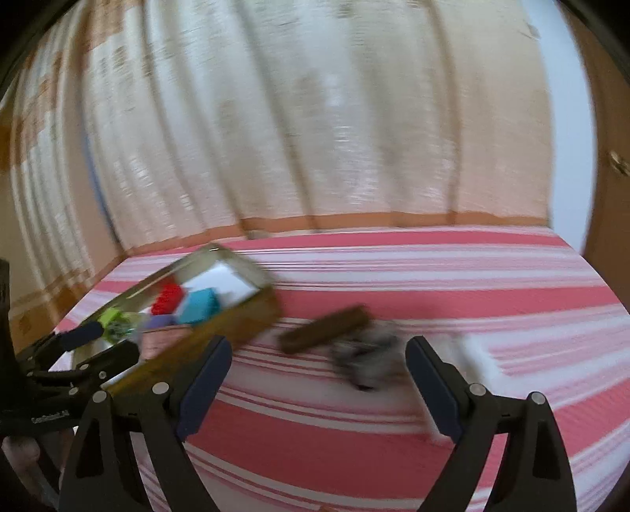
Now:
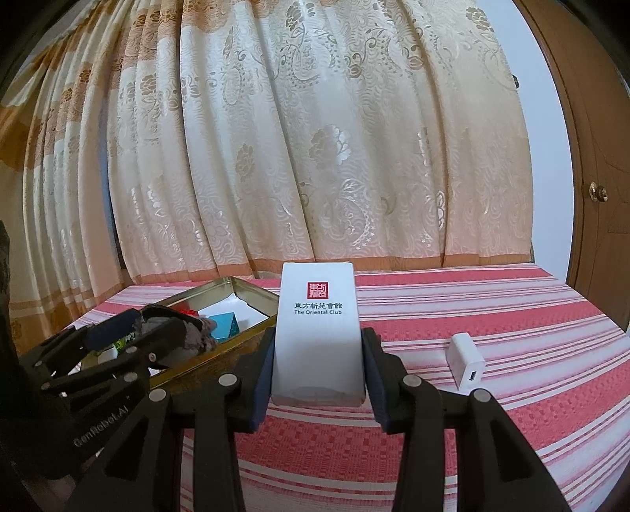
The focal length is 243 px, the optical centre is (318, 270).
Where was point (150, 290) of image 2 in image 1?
[144, 261]
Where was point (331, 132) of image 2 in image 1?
[318, 76]
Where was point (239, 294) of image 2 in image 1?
[226, 261]
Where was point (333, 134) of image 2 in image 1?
[321, 78]
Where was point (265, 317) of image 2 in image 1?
[249, 288]
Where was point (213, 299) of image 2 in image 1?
[199, 268]
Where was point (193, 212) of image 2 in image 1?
[177, 177]
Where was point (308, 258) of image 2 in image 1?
[301, 215]
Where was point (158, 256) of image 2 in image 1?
[149, 225]
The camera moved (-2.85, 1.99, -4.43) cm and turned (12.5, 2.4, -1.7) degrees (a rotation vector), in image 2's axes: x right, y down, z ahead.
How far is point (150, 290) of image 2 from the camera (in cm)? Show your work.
In image 1: (144, 261)
Lens distortion: too large to triangulate
Depth by eye ≈ 55.9 cm
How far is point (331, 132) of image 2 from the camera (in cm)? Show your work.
In image 1: (318, 76)
Lens distortion: too large to triangulate
Depth by eye ≈ 40.3 cm
